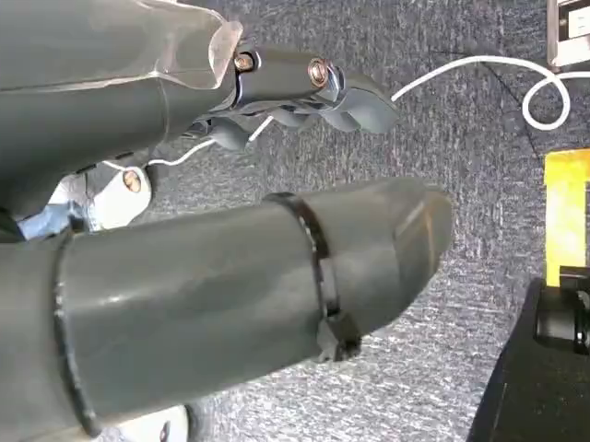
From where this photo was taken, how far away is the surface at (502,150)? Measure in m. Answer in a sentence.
I'd say 0.552 m.
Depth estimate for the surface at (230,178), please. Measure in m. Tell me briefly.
About 0.867 m.
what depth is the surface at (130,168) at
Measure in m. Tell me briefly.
Somewhere near 1.030 m.
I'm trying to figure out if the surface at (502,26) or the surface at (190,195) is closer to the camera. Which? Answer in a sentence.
The nearer one is the surface at (502,26).
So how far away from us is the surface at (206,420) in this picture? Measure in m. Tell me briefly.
Estimated at 0.852 m.
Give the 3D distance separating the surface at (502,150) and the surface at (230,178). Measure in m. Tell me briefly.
0.534 m or so.
